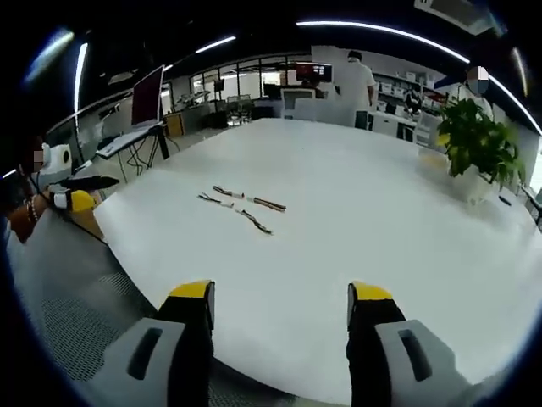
- How far would I have to move to get from the point at (295, 320) to the point at (229, 270) in a straight line in inches?
- 4.4 inches.
- Please tell me the depth of the point at (345, 139) as seen from the camera. (in inches)
- 29.0 inches.
- How far does the point at (271, 75) sit from the point at (178, 212) in inches?
- 240.7 inches.
- What's the distance between the point at (163, 200) and the point at (345, 139) in inches?
- 29.5 inches.
